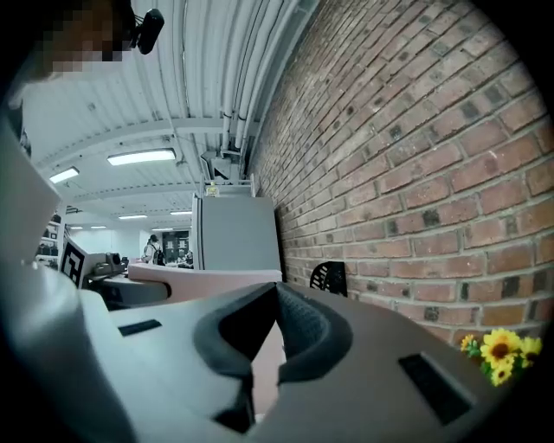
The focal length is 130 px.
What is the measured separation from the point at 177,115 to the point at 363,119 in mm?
2105

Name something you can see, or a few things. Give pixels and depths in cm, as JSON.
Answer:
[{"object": "file holder", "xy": [329, 278], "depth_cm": 42.7}]

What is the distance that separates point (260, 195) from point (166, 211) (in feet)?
11.042

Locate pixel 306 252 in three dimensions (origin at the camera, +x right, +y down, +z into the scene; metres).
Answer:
(0.166, 0.175, 0.682)

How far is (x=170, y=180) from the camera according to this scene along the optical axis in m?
2.578

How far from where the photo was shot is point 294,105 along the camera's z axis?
2.207 feet

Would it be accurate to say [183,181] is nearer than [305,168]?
No

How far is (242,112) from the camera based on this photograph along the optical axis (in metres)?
1.108

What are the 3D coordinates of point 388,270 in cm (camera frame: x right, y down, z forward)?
(31.7, 14.3, 28.8)

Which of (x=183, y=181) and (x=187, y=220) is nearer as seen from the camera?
(x=183, y=181)

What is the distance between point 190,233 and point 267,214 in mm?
3767

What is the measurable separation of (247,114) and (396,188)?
58.03 inches

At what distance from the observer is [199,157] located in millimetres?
2117

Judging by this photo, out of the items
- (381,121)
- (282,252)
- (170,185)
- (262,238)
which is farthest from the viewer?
(170,185)

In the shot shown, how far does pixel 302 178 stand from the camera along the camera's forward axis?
68.4 cm

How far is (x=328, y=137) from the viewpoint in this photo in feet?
1.541

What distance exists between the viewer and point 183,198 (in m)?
3.158

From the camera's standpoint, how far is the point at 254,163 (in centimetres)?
171.7
